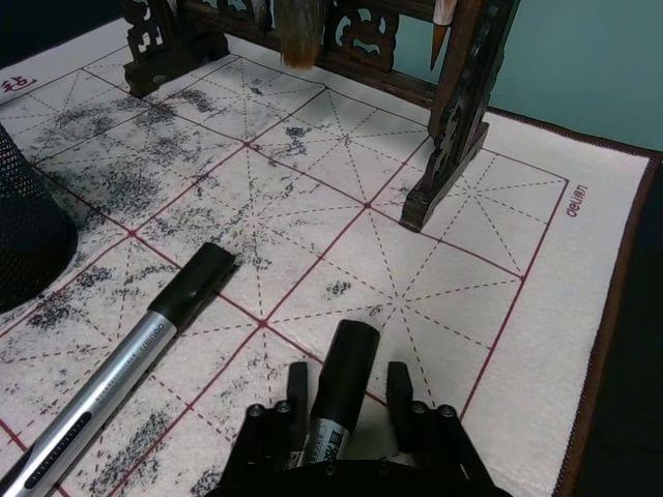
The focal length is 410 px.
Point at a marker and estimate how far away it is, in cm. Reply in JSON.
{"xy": [184, 295], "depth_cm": 19.4}
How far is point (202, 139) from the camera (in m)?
0.292
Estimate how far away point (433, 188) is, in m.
0.231
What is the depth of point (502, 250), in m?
0.231
